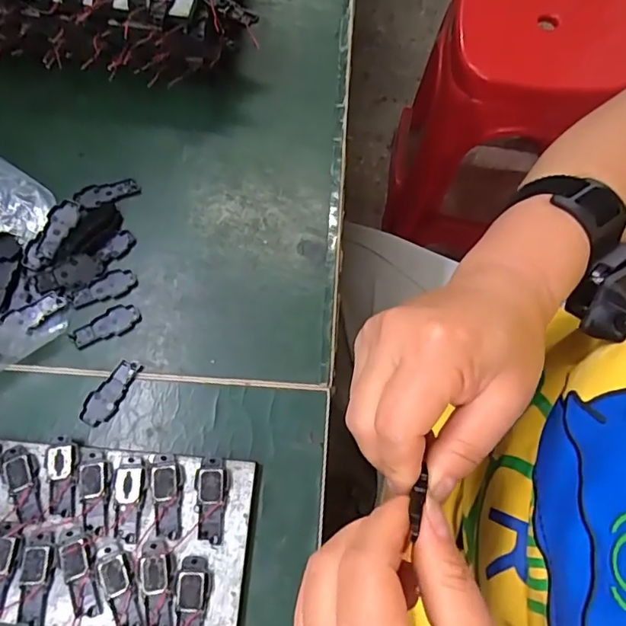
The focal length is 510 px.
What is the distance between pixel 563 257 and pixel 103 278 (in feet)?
0.82

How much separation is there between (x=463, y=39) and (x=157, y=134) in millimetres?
609

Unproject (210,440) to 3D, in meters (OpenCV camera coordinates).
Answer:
(-0.053, 0.066, 0.265)

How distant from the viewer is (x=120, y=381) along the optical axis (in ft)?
0.91

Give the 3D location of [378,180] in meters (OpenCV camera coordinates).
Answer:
(0.157, -0.315, 1.218)

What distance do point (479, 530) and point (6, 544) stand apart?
23.5cm

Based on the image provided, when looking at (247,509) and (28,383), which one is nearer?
(247,509)

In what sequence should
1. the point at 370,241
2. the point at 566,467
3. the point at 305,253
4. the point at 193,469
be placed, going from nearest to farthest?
the point at 566,467 → the point at 193,469 → the point at 305,253 → the point at 370,241

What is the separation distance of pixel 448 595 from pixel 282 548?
0.09m

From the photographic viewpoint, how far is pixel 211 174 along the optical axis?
328 mm

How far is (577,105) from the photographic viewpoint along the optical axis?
73.5 centimetres

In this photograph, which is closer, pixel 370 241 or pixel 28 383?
pixel 28 383

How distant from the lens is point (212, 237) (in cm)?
31.0

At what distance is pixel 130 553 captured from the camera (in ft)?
0.78

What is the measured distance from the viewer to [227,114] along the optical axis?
0.35 meters

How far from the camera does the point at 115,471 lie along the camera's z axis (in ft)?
0.83

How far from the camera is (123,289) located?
296 millimetres

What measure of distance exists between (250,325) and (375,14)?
1.37m

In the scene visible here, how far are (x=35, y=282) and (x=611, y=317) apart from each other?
0.31 m

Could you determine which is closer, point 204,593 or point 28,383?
point 204,593

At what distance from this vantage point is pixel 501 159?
47.88 inches

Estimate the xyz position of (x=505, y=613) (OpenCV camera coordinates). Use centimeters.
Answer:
(9.3, 14.5, 24.7)

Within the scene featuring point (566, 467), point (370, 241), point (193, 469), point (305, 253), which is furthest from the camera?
point (370, 241)
